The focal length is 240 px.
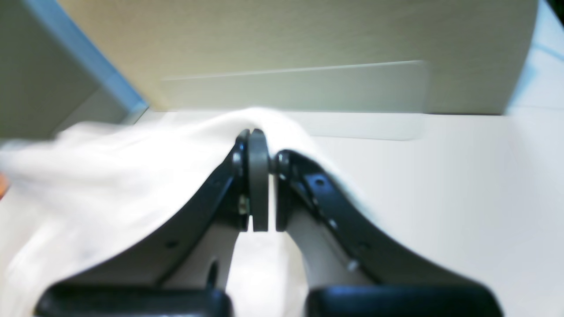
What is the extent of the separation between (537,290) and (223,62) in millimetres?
514

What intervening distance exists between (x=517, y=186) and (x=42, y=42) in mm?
843

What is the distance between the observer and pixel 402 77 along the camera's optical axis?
35.5 cm

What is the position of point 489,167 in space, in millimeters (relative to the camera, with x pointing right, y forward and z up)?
(290, 333, -11)

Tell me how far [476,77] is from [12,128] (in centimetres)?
79.9

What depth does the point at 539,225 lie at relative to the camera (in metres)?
0.279

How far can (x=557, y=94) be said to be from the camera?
372 millimetres

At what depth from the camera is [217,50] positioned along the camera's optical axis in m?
0.406

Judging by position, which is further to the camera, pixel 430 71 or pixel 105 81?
pixel 105 81

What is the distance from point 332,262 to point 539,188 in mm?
394

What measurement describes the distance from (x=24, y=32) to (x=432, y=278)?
0.705 meters

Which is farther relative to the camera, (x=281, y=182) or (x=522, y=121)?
(x=522, y=121)

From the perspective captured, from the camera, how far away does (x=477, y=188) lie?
0.321 m

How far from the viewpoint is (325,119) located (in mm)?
458

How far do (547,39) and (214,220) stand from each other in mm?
683

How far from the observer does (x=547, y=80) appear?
391mm

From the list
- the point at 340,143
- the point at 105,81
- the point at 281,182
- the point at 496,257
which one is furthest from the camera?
the point at 105,81

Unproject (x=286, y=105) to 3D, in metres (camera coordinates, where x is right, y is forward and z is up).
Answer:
(0.011, 0.476, 0.105)

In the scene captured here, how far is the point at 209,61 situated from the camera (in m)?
0.433

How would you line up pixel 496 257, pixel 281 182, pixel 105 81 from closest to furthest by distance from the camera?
pixel 281 182 → pixel 496 257 → pixel 105 81

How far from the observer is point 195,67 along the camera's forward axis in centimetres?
45.4

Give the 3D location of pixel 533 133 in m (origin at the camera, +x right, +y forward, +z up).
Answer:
(0.366, 0.344, 0.037)

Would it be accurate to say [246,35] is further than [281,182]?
Yes
